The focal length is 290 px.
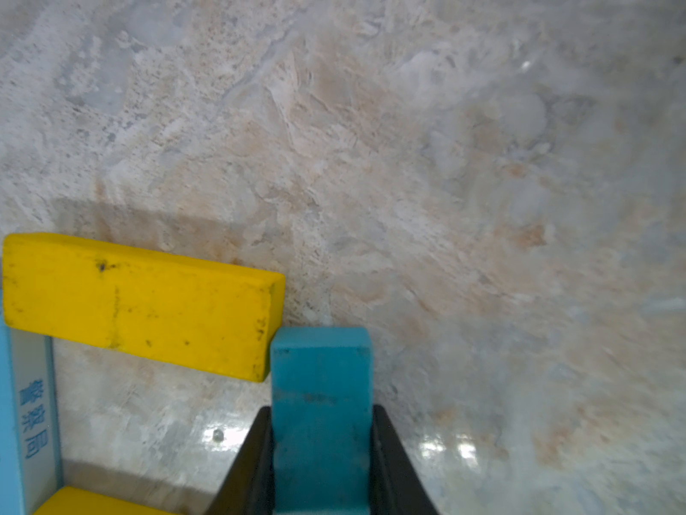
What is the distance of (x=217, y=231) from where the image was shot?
3.77 inches

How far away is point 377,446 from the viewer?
0.077 m

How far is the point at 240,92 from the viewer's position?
0.091 metres

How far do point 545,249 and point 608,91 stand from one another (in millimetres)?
43

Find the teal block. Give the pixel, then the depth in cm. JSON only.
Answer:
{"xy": [320, 365], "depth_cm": 7.9}

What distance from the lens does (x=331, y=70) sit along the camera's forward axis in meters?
0.088

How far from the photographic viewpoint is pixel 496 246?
9.1cm

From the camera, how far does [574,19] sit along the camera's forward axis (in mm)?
83

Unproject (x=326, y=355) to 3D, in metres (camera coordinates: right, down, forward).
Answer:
(-0.005, 0.025, 0.079)

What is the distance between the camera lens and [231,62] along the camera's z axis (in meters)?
0.090

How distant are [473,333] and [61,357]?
15.2 centimetres

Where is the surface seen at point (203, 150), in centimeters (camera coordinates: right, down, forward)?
(-4.7, -3.3, 9.3)

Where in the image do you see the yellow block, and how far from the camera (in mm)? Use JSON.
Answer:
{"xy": [139, 303], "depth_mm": 84}

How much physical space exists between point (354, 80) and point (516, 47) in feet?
0.150

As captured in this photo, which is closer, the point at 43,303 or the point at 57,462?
the point at 43,303

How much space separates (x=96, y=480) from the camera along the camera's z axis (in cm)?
11.0

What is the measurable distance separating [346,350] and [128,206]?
88 millimetres
